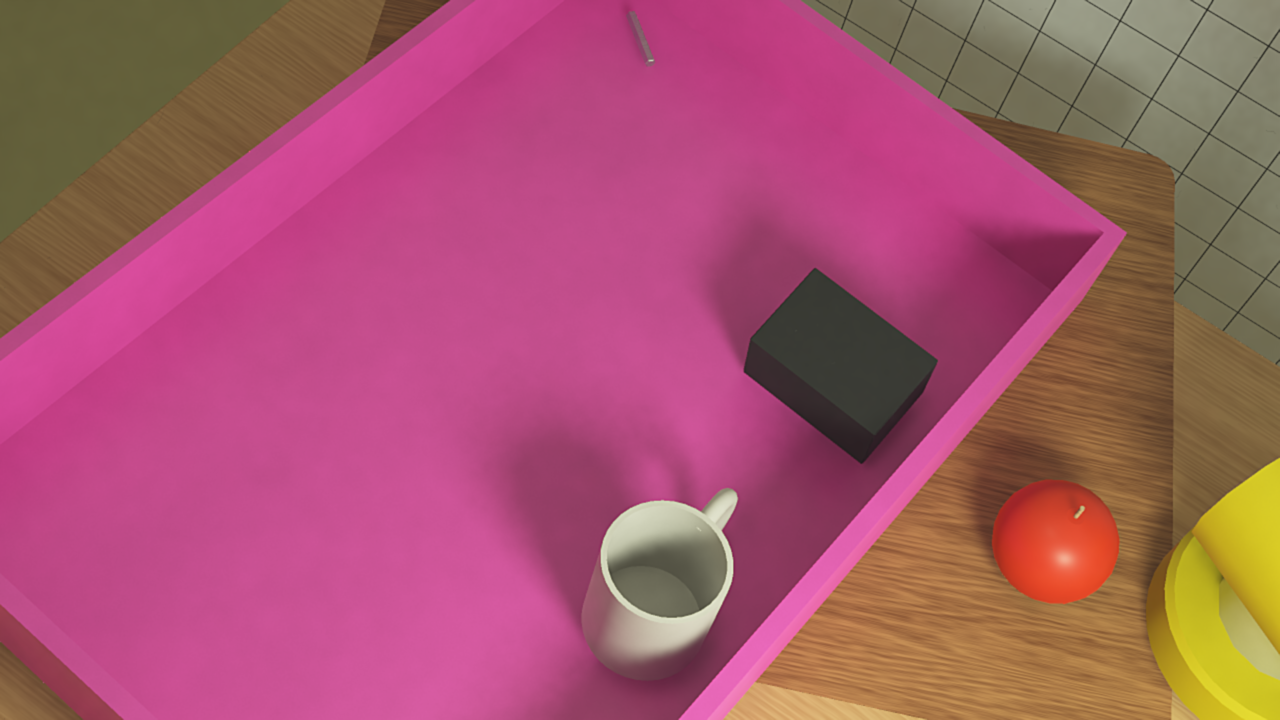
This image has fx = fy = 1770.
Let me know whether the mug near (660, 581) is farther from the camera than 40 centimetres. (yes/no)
Yes

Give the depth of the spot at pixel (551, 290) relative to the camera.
About 106.7 centimetres

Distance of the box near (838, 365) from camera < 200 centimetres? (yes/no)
Yes

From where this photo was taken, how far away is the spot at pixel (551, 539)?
About 98.2 centimetres

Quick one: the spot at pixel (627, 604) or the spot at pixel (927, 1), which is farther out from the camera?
The spot at pixel (927, 1)

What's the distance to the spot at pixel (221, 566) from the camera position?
About 94.4 centimetres

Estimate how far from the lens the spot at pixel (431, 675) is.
About 93.1 centimetres

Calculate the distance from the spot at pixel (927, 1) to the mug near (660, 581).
About 64.1 centimetres

